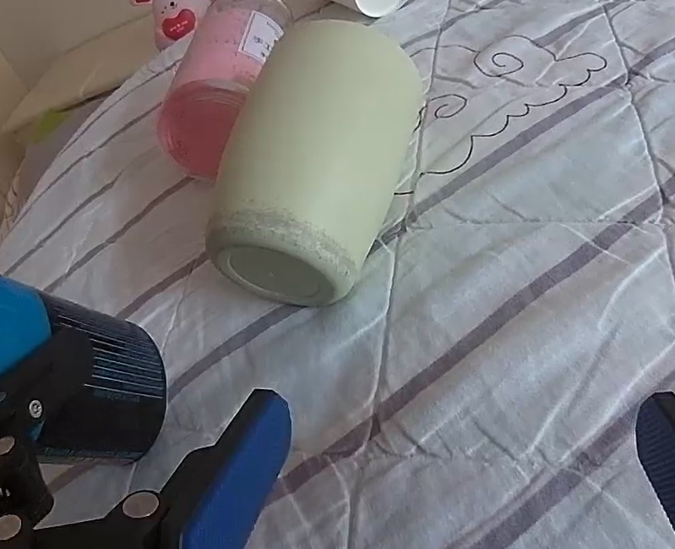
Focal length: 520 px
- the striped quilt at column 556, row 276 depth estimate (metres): 0.176
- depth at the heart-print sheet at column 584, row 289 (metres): No heart-print sheet in view.
